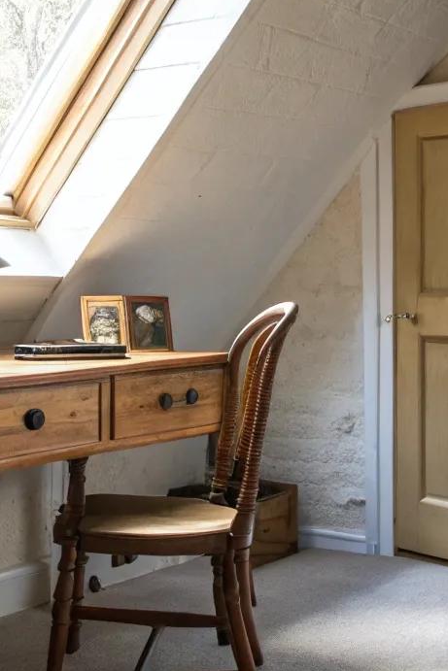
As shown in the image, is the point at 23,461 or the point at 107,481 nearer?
the point at 23,461

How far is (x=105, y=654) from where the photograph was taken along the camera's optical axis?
9.52 feet

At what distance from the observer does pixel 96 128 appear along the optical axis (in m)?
3.15

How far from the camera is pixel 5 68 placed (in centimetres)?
302

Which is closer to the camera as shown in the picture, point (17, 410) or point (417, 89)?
point (17, 410)

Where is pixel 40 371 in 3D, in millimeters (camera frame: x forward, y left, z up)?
(2474, 421, -80)

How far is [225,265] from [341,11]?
42.7 inches

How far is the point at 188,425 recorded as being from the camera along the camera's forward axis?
9.56 feet

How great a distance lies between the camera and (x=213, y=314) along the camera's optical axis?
13.3 feet

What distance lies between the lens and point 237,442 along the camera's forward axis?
2788 mm

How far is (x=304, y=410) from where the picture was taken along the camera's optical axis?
4.15 meters

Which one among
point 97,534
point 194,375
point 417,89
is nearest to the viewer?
point 97,534

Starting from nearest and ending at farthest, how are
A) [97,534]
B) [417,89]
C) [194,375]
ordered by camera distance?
[97,534] < [194,375] < [417,89]

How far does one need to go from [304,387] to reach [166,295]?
0.81 meters

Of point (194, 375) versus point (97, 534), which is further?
point (194, 375)

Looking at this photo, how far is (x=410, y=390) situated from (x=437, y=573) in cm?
65

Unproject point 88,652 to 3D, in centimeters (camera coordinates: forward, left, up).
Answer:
(293, 36, -85)

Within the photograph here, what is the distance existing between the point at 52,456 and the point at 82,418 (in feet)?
0.41

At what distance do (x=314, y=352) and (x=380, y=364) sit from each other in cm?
30

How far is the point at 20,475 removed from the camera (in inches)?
133

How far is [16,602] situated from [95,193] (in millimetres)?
1281

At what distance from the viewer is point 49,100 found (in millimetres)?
3131

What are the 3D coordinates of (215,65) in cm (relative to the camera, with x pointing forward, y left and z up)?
(298, 3, 78)
